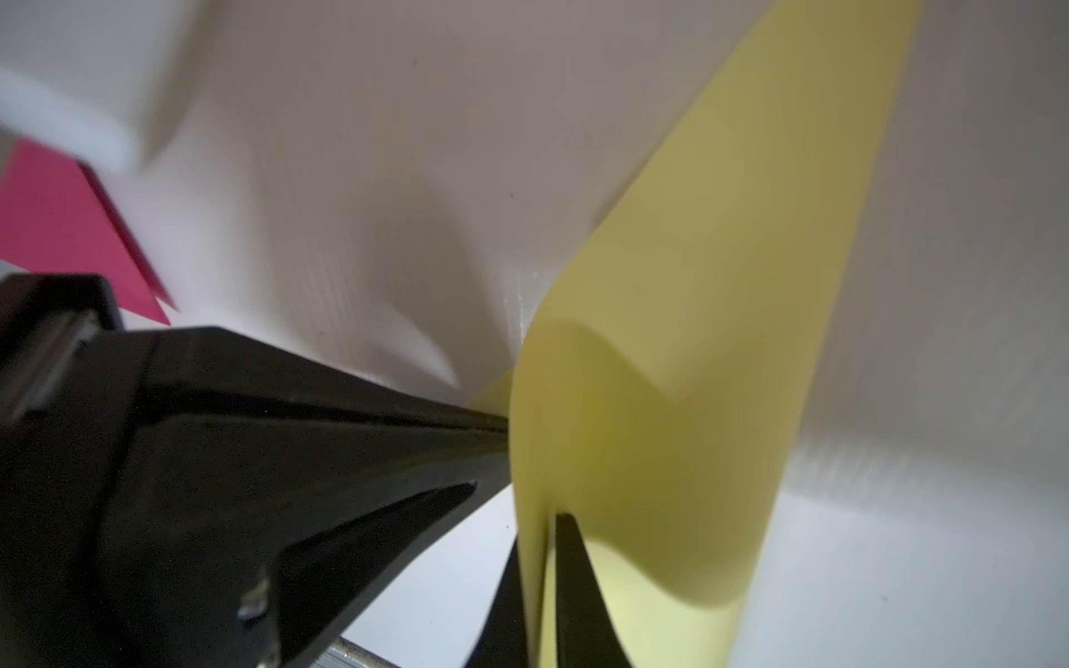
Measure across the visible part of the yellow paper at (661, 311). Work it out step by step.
Real span ~ 5.7 cm
Edges: (558, 281), (817, 358)
Apparent span = sqrt((817 - 558)**2 + (358 - 281)**2) = 270 px
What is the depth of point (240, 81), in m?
0.094
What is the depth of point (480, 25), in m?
0.072
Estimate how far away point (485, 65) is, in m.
0.075
